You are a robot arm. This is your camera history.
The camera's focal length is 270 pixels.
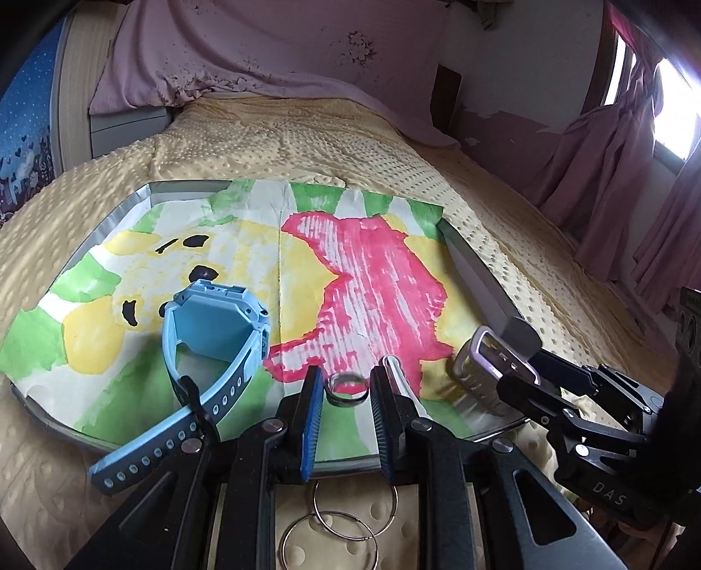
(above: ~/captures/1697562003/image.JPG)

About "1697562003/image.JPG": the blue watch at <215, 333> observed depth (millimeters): 122
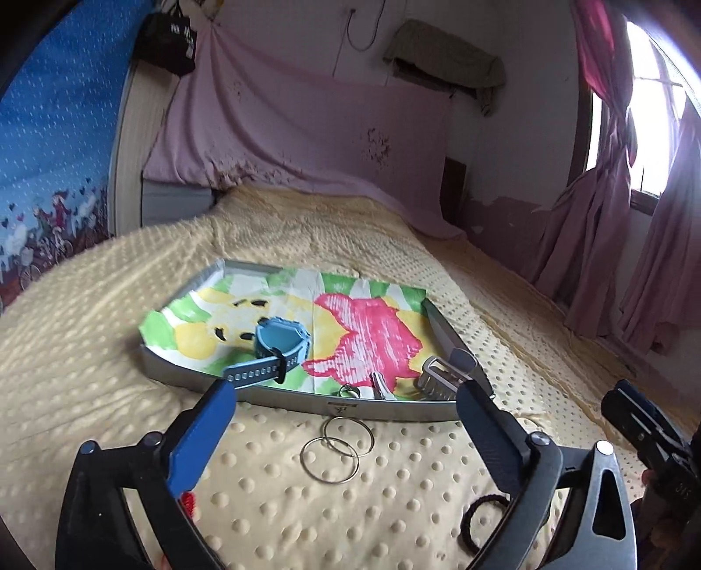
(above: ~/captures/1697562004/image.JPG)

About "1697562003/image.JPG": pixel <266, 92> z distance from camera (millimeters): 779
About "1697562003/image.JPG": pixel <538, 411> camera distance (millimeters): 115
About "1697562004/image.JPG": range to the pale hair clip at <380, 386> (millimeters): 265
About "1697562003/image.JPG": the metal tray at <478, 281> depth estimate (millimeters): 246
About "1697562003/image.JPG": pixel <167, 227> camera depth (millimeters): 208
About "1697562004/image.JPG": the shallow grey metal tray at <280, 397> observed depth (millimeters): 200
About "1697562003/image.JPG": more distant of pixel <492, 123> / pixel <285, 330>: pixel <492, 123>
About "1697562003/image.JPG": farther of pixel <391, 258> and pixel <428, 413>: pixel <391, 258>
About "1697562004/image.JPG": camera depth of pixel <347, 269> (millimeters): 564
